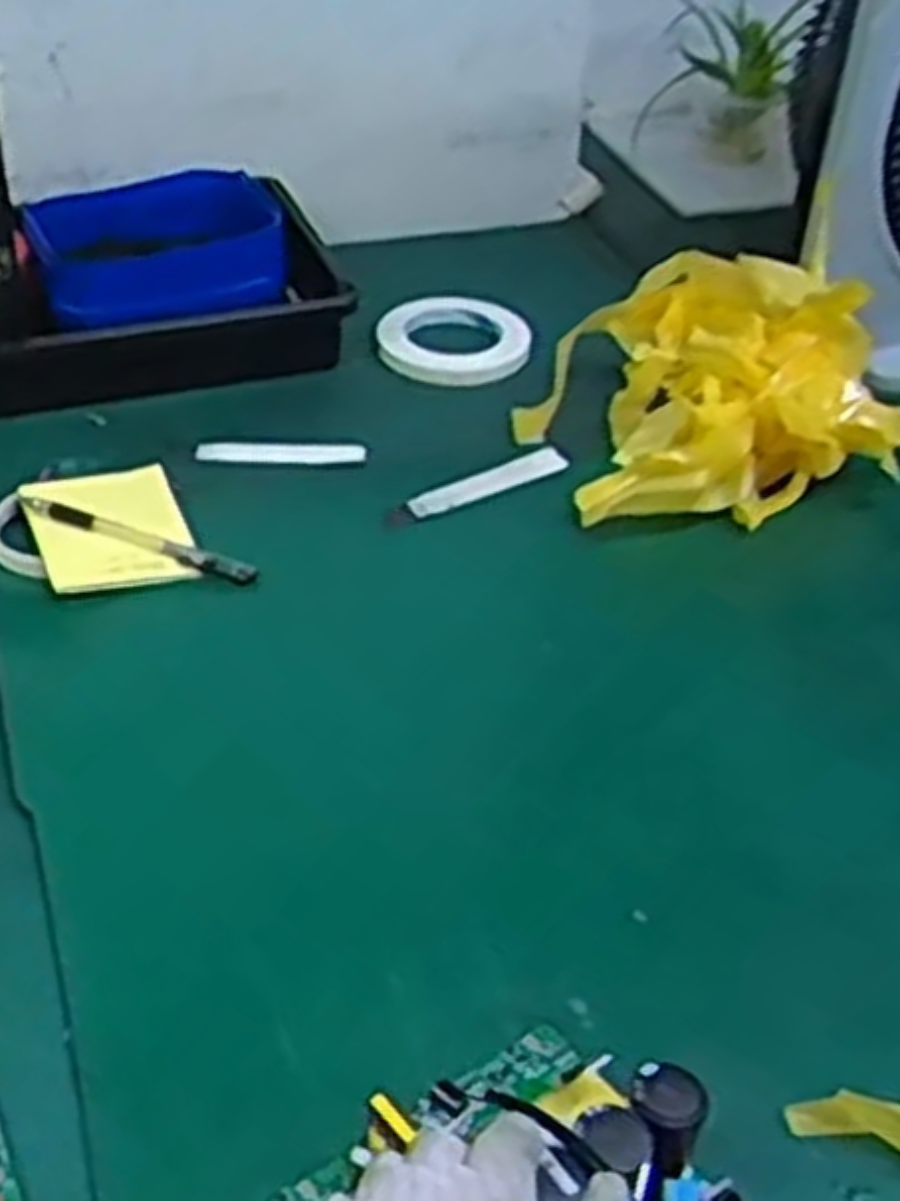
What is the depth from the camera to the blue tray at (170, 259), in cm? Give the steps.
Edge pixels: (40, 276), (285, 226)
Real size across the line of sight ≈ 19.6 cm
Size in the image = √((285 − 40)² + (276 − 226)²) = 250 px
Focal length ≈ 1470 px
Depth = focal length × real size / size in the image = 1470 × 19.6 / 250 = 115.2 cm
